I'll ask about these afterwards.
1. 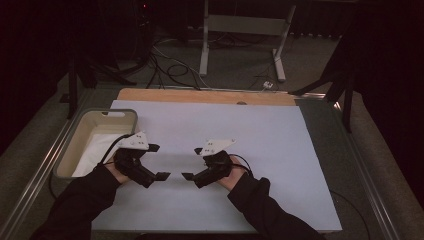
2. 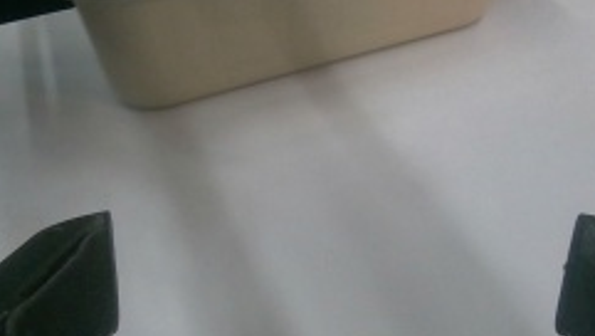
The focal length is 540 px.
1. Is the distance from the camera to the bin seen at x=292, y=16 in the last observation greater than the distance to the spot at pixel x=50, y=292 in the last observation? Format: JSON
{"answer": true}
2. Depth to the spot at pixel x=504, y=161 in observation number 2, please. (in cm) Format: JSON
{"answer_cm": 27.1}
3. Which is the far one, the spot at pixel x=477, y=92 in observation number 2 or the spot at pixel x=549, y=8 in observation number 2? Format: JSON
{"answer": "spot at pixel x=549, y=8 in observation number 2"}
